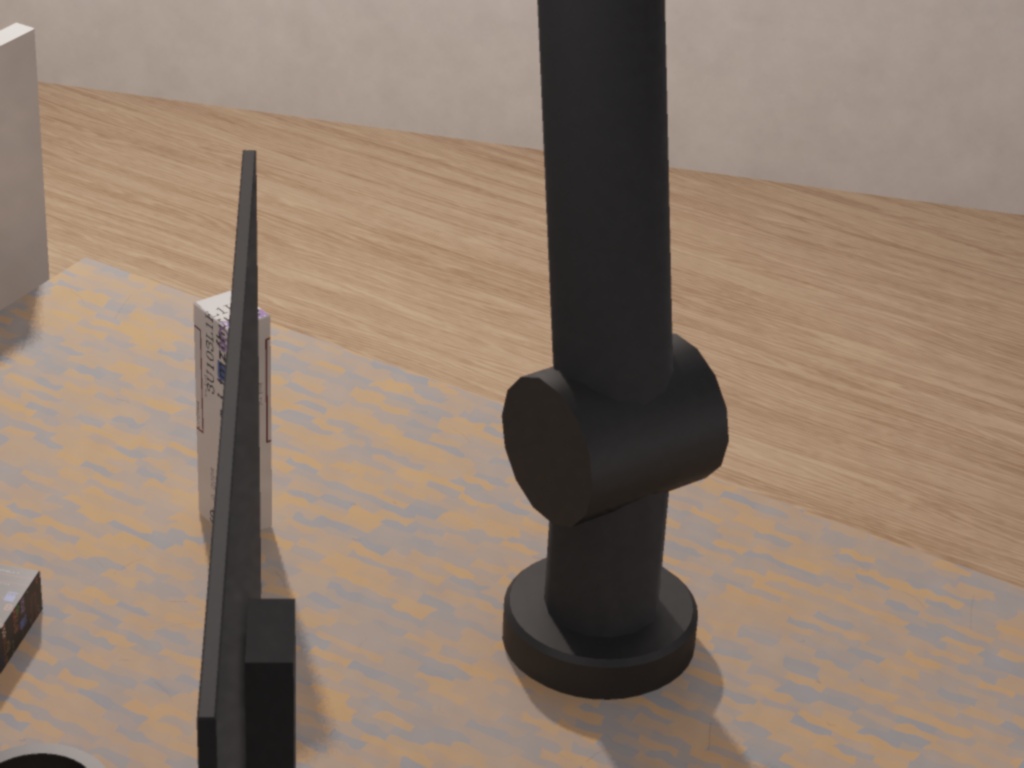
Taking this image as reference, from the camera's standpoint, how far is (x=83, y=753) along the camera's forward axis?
1.57 meters

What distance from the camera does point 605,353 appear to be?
161.4cm

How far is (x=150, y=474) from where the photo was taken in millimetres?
1928

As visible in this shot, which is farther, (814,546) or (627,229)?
(814,546)

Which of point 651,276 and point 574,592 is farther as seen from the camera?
point 574,592

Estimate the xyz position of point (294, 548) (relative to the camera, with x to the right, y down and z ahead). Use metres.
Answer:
(-0.161, 0.122, 1.853)

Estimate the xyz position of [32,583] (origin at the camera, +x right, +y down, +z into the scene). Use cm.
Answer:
(-33.4, 13.9, 174.7)

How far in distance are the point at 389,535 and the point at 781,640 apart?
1.000 feet

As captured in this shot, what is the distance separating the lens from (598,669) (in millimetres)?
1700

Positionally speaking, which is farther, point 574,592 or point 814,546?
point 814,546

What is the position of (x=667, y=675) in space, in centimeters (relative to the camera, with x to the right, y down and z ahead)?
(10.7, 20.0, 172.5)

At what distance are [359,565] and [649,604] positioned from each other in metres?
0.24

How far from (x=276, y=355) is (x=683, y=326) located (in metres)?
1.56

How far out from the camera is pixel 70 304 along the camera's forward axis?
2.14m

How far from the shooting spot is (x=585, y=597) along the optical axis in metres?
1.71

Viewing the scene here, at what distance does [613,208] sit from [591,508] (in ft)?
0.65

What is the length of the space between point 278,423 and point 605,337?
0.46 meters

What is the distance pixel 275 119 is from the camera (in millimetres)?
4093

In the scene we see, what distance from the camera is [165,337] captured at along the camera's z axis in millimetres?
2102

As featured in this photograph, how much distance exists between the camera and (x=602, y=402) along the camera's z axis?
5.321 feet

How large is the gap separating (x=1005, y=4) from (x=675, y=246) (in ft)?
2.00

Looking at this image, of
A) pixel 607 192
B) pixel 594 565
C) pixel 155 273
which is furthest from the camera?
pixel 155 273

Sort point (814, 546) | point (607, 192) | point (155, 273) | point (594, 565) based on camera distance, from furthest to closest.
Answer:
point (155, 273) → point (814, 546) → point (594, 565) → point (607, 192)
